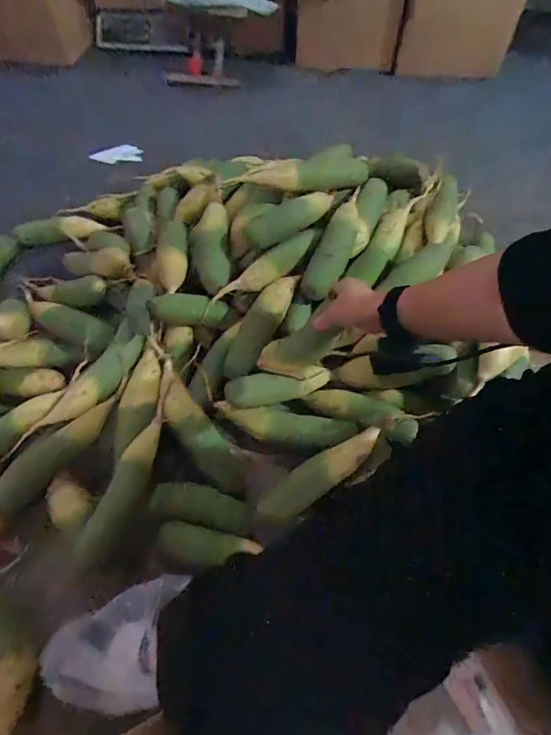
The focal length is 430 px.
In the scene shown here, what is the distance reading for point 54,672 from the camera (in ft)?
1.727

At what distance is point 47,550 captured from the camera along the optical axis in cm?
63.8

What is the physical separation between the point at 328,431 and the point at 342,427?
23 millimetres

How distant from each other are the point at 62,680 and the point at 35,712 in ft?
0.238

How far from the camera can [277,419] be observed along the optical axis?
73.0cm

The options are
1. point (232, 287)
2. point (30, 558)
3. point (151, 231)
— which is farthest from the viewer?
point (151, 231)

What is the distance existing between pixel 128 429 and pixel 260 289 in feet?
1.095

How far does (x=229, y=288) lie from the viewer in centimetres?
77.7

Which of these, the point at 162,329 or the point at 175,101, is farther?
the point at 175,101

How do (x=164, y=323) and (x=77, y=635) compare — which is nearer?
(x=77, y=635)

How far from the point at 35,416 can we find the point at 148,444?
21.4cm

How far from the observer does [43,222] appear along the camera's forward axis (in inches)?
38.91

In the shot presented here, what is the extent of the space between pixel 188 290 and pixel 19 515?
0.444 m

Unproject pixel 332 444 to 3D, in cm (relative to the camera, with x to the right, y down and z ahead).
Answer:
(9.1, 12.4, 69.1)

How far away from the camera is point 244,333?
0.744 metres

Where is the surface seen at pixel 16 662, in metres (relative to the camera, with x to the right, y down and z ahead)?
(-0.340, 0.387, 0.566)

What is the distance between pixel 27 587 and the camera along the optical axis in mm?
615

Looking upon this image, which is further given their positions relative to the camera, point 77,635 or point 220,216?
point 220,216

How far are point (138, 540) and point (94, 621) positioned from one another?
0.113 m

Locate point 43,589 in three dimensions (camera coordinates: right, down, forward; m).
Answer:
(-0.333, 0.318, 0.618)

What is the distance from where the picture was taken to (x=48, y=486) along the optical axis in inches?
25.91

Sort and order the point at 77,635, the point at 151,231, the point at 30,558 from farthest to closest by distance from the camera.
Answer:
1. the point at 151,231
2. the point at 30,558
3. the point at 77,635

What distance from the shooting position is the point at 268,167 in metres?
0.832
